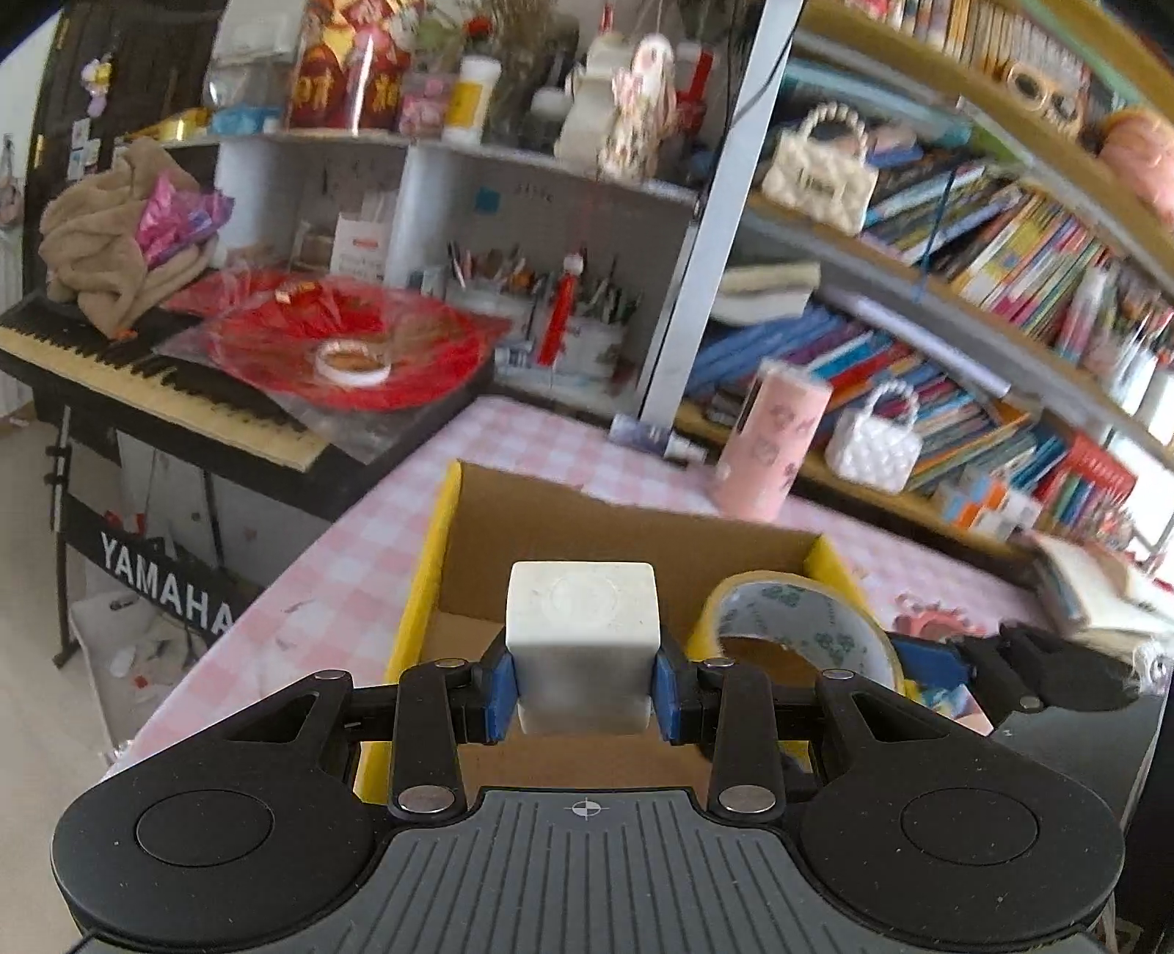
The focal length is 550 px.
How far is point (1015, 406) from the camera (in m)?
0.632
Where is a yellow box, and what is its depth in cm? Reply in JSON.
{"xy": [491, 518], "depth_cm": 31.5}
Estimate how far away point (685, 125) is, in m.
0.553
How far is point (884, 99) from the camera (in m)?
0.429
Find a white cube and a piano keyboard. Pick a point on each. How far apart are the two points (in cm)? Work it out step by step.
White cube: pixel (580, 624), depth ~ 12.3 cm
Piano keyboard: pixel (189, 395), depth ~ 46.5 cm
Gap in the image plane ~ 45.1 cm
Depth gap = 46.5 - 12.3 = 34.2 cm
Distance = sqrt(gap in the image plane**2 + depth gap**2) = sqrt(45.1**2 + 34.2**2) = 56.6 cm
